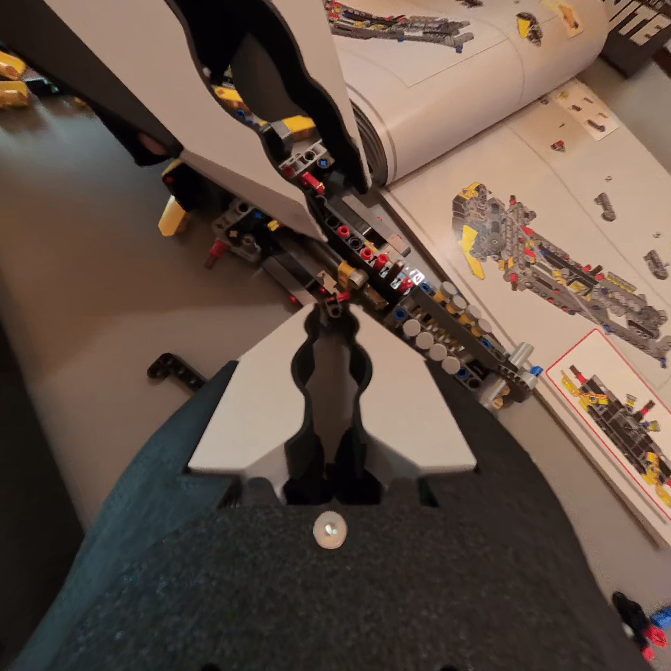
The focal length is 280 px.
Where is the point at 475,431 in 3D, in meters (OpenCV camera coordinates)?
(0.035, 0.024, 0.072)

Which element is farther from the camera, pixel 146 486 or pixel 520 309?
pixel 520 309

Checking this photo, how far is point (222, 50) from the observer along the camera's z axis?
0.12 meters

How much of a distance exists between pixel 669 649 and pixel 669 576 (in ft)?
0.11

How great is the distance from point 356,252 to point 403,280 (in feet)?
0.09

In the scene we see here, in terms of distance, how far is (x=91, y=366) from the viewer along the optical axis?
149 millimetres

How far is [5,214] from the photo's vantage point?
0.16 meters

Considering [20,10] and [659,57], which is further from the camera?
[659,57]

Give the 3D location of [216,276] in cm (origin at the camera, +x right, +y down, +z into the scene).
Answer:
(-7.0, -3.5, 16.5)

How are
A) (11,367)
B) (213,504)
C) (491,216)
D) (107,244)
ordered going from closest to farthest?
(213,504), (11,367), (107,244), (491,216)

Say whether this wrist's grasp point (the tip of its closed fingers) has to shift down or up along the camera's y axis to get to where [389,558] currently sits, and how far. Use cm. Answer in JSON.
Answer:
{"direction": "down", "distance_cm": 5.2}

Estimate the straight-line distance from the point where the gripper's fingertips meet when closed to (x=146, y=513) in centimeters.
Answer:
11.5

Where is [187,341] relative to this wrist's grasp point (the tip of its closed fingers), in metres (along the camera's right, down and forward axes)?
(-0.081, 0.018, 0.004)

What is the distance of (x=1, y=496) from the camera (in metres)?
0.12

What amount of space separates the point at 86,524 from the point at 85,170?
197mm

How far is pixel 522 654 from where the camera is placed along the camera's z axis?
0.04 meters

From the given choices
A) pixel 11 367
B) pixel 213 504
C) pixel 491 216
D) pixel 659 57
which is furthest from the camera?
pixel 659 57

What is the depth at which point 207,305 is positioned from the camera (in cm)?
16.1

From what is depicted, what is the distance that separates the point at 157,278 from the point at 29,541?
12.9 cm

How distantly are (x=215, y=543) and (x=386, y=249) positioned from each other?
141 mm

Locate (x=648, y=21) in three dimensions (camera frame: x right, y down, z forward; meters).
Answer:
(0.223, -0.224, 0.200)

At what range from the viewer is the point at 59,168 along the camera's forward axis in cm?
17.0

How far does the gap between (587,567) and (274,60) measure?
0.17 meters

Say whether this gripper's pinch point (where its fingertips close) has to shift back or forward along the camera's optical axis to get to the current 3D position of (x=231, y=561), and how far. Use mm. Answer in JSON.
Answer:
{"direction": "back", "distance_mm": 106}

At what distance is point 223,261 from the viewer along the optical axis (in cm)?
16.7

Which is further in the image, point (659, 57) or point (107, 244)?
point (659, 57)

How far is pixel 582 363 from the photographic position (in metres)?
0.17
